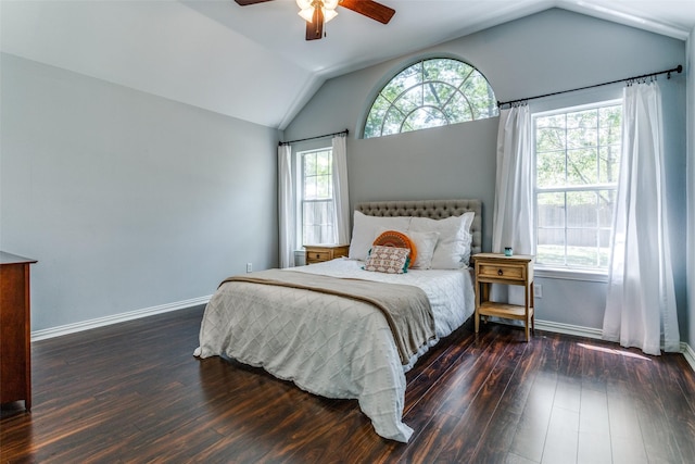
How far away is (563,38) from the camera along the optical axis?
330 cm

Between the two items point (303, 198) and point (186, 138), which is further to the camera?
point (303, 198)

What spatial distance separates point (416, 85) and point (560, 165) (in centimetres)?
194

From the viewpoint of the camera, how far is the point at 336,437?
1.75m

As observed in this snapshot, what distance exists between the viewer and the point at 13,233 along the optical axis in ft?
10.1

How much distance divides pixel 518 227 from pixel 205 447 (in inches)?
125

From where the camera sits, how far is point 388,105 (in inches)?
180

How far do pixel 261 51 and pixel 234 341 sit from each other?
3.43 metres

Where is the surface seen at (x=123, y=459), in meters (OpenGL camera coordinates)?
(-1.03, -1.04, -1.59)

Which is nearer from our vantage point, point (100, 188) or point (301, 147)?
point (100, 188)

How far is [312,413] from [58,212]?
10.4ft

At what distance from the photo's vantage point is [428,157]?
4.12 m

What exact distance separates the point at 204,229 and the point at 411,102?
3.16m

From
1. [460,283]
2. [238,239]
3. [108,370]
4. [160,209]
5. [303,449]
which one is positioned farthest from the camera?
[238,239]

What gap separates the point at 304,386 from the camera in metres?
2.21

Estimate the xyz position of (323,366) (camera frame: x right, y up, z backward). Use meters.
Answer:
(-0.15, -0.84, -2.16)

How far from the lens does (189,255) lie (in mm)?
4449

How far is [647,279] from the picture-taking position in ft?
9.20

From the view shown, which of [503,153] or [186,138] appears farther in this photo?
[186,138]

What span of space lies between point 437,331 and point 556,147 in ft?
7.49

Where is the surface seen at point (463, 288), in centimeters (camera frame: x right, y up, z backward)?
(107, -52, -321)

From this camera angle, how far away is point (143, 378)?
7.92ft

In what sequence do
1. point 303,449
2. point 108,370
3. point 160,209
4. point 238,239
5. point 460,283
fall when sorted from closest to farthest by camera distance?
point 303,449
point 108,370
point 460,283
point 160,209
point 238,239
